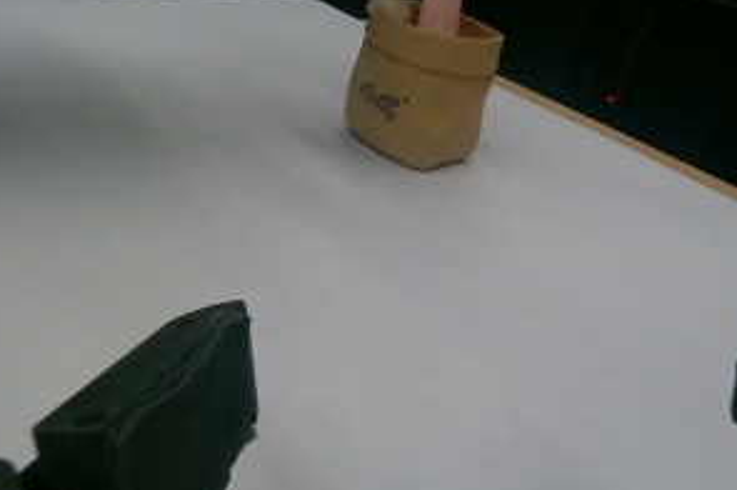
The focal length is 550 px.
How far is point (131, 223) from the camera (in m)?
0.22
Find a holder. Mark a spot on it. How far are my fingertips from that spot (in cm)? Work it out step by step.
Where the fingertips would meet: at (491, 319), depth: about 11.2 cm
Holder: at (420, 88), depth: about 29.5 cm
Forward = object depth - fingertip depth = 29.5 - 11.2 = 18.3 cm
Right of the fingertips: about -2.4 cm
Down from the fingertips: about -11.5 cm
Straight-line distance = sqrt(forward^2 + right^2 + down^2) = sqrt(18.3^2 + (-2.4)^2 + (-11.5)^2) = 21.7 cm
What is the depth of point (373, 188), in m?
0.29
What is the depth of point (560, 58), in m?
1.71
